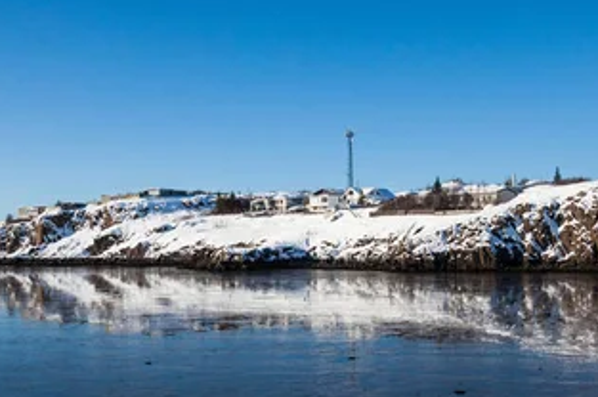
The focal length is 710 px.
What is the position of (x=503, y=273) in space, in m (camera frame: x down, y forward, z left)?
(7.18, 65.76, -19.40)

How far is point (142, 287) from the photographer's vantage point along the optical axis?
5839 centimetres

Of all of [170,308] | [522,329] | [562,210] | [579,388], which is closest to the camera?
[579,388]

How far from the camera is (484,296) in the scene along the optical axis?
138 ft

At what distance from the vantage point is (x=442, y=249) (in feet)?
245

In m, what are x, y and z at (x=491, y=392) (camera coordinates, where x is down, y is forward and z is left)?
(4.55, 16.07, -4.53)

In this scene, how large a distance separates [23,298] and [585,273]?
47.0m

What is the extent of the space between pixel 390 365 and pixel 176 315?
17.5 m

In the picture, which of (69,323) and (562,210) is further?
(562,210)

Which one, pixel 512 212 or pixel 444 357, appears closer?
pixel 444 357

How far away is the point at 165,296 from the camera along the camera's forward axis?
4778 cm

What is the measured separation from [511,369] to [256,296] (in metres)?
28.9

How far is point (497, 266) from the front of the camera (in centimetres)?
7081

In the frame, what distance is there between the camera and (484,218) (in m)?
77.3

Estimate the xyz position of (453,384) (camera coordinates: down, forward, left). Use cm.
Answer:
(462, 1704, -383)

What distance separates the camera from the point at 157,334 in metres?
27.9

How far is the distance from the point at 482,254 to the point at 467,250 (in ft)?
5.97

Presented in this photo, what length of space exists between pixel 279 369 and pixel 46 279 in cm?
6042

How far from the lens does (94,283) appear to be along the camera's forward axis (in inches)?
2600

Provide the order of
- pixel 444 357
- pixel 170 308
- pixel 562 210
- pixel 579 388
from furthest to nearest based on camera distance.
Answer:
pixel 562 210
pixel 170 308
pixel 444 357
pixel 579 388

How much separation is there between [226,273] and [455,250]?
24.8m

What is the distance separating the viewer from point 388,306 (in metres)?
37.7

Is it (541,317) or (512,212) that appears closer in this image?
(541,317)
